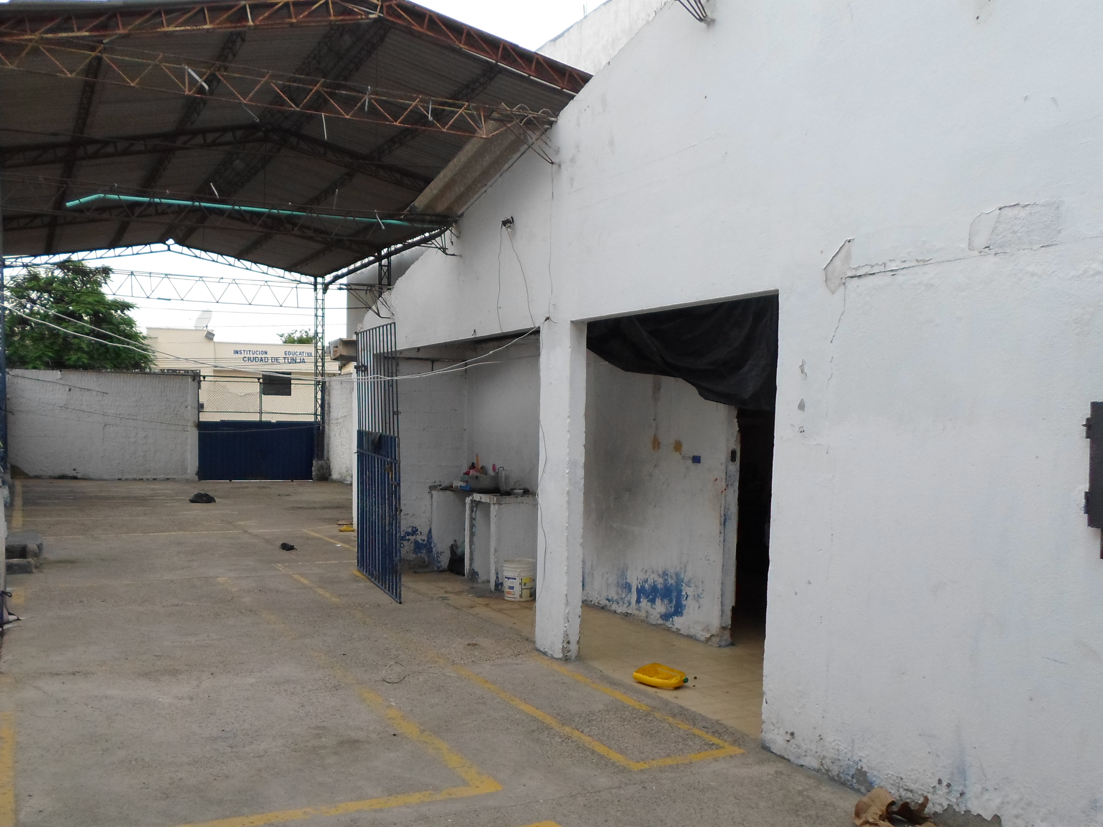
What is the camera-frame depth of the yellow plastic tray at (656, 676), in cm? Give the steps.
Edges: (637, 669), (684, 683)
True size across the view ≈ 30.6 cm
Apparent size = sqrt((684 - 637)^2 + (683 - 669)^2) = 49 px
Focal length ≈ 960 px
Distance from the camera = focal length * true size / apparent size = 960 * 30.6 / 49 = 599.5 cm
